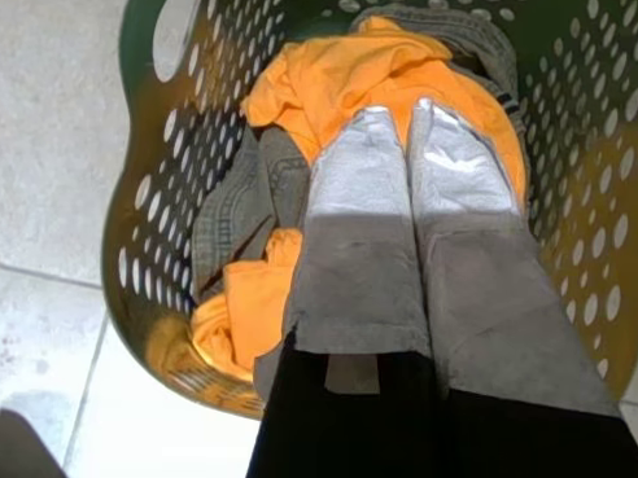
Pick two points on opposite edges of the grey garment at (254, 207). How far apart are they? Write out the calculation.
Physical size ≈ 14.2 cm
Edge pixels: (202, 301), (292, 139)
Apparent size = √((292 − 202)² + (301 − 139)²) = 185 px
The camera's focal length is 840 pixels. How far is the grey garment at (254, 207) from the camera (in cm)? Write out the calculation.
Depth = focal length × physical size / apparent size = 840 × 14.2 / 185 = 64.5 cm
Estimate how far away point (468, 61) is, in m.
0.73
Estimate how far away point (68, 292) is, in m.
0.72
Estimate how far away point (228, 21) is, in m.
0.57
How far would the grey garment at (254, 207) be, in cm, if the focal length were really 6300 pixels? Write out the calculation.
Depth = focal length × physical size / apparent size = 6300 × 14.2 / 185 = 483.6 cm
